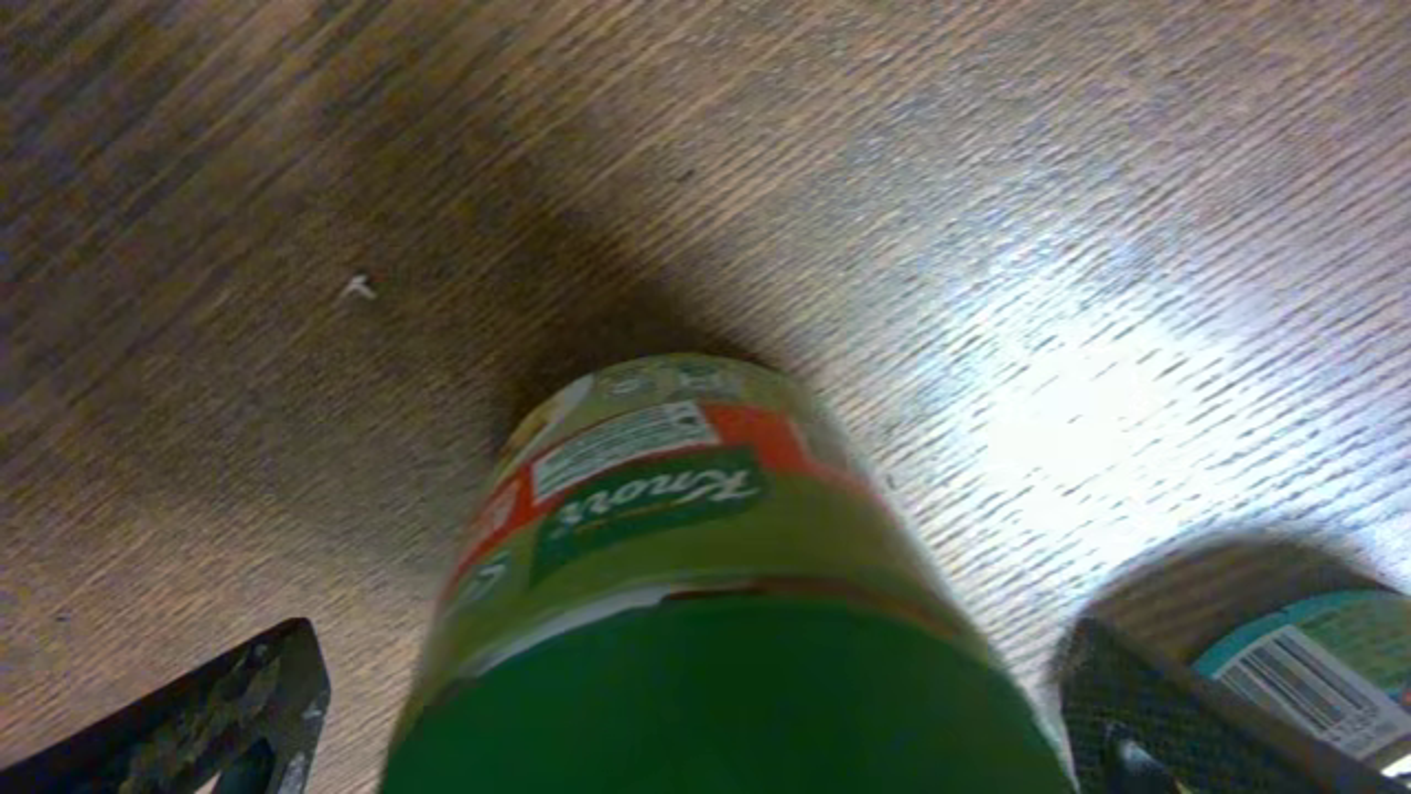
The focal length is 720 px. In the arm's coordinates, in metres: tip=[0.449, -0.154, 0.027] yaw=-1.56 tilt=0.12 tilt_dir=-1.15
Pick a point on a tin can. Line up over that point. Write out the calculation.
Tin can: pixel (702, 638)
Going straight down, the gripper lands at: (677, 518)
Gap right in the image ≈ -0.003 m
Gap up in the image ≈ 0.031 m, ignoring height (the point only appears below the landing spot because of the viewpoint)
Image right, in the arm's axes = (cos(yaw), sin(yaw)) = (cos(-1.56), sin(-1.56)) = (0.011, -1.000)
Image up, in the arm's axes = (-sin(yaw), cos(yaw)) = (1.000, 0.011)
Move = gap right × image right + gap up × image up = -0.003 × (0.011, -1.000) + 0.031 × (1.000, 0.011) = (0.031, 0.003) m
New position = tip + move = (0.449, -0.154) + (0.031, 0.003) = (0.480, -0.151) m
Length of the move = √(0.031² + 0.003²) = 0.031 m
Lined up already (within 0.02 m)? 0.031 ≥ 0.02, so no
